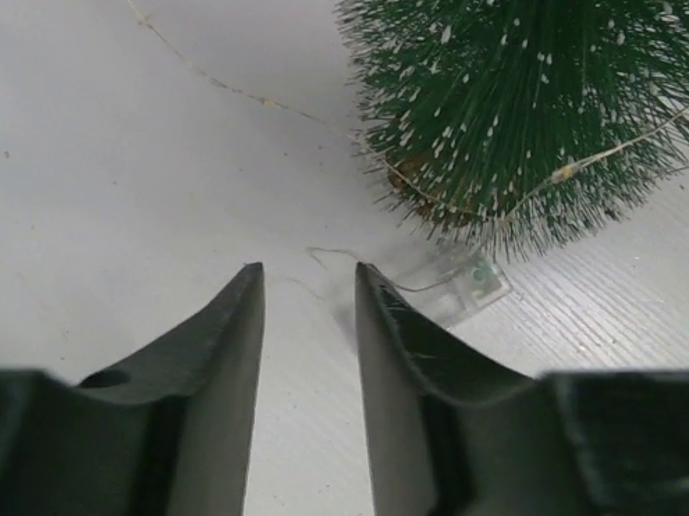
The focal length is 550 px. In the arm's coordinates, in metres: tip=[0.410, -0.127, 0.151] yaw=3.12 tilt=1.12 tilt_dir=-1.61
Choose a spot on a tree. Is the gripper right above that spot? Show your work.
Tree: at (535, 18)
Where the gripper would land: (304, 302)
Offset right in the picture ~ 0.061 m
Offset up in the picture ~ 0.063 m
Picture right, in the arm's axes = (cos(yaw), sin(yaw)) = (cos(3.12), sin(3.12)) = (-1.000, 0.022)
Picture up, in the arm's axes = (-sin(yaw), cos(yaw)) = (-0.022, -1.000)
Move = offset right * picture right + offset up * picture up = 0.061 * (-1.000, 0.022) + 0.063 * (-0.022, -1.000) = (-0.062, -0.062) m
New position = tip + move = (0.410, -0.127) + (-0.062, -0.062) = (0.348, -0.189) m
Distance to move = sqrt((-0.062)**2 + (-0.062)**2) = 0.088 m
Lined up (within 0.02 m)? 0.088 >= 0.02, so no
